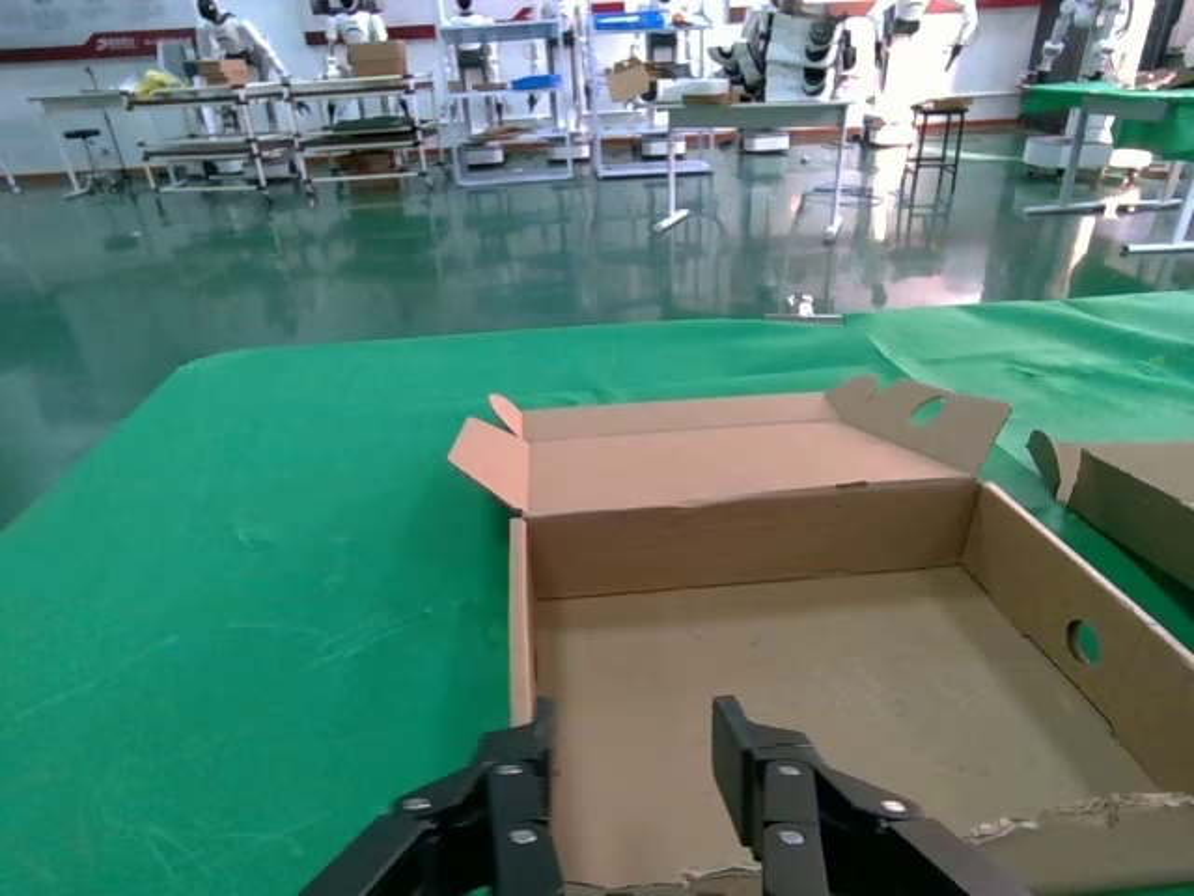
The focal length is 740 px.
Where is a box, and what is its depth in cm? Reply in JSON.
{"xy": [803, 555], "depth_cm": 38.3}
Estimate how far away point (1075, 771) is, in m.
0.28
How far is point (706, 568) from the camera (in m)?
0.38
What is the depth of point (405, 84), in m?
4.40
